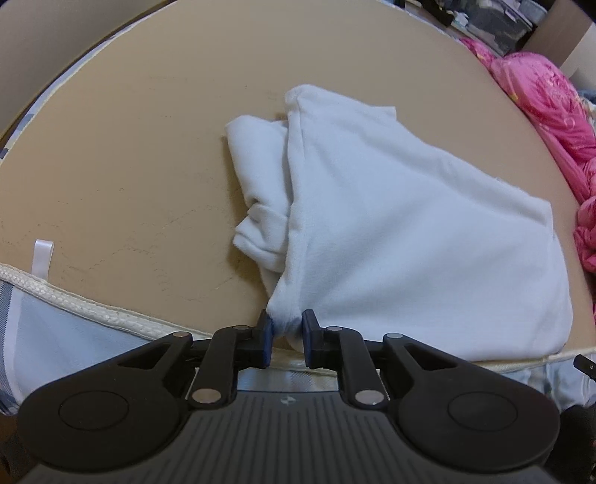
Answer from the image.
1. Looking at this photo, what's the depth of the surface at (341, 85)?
35.8 centimeters
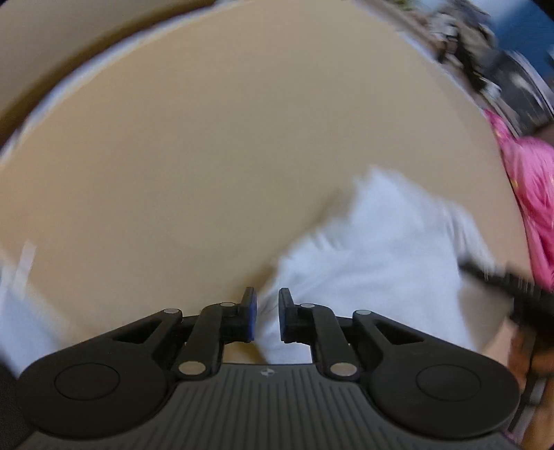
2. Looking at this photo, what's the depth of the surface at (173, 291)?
23.2 centimeters
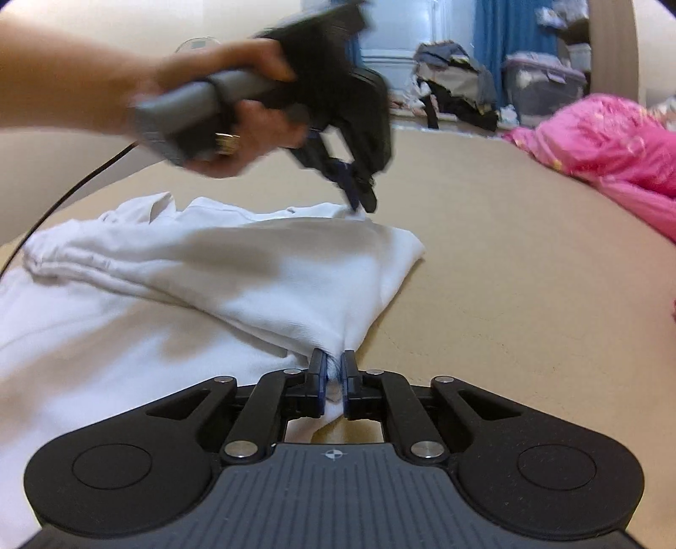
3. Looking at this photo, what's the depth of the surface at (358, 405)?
9.3 centimeters
